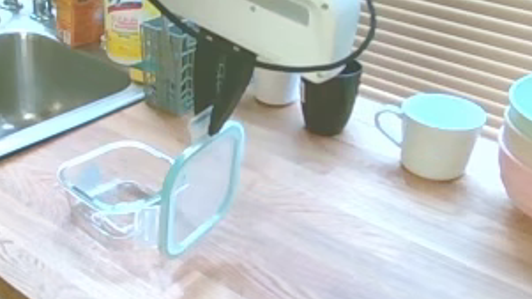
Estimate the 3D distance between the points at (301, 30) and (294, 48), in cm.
1.6
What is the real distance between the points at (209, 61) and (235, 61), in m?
0.028
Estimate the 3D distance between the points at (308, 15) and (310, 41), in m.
0.020
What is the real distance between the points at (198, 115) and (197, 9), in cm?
10.0
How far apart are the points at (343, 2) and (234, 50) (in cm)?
11.0
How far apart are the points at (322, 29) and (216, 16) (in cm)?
9.9
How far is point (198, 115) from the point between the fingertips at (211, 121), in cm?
1.5
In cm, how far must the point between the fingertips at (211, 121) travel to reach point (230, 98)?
3.9
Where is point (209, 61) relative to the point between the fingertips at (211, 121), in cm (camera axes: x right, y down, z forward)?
-0.3, -5.0, -3.8
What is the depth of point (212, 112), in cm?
61.9
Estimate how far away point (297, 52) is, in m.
0.535
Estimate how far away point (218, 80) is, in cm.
60.3
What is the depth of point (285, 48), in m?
0.541
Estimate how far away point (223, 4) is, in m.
0.562
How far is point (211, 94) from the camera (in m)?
0.622
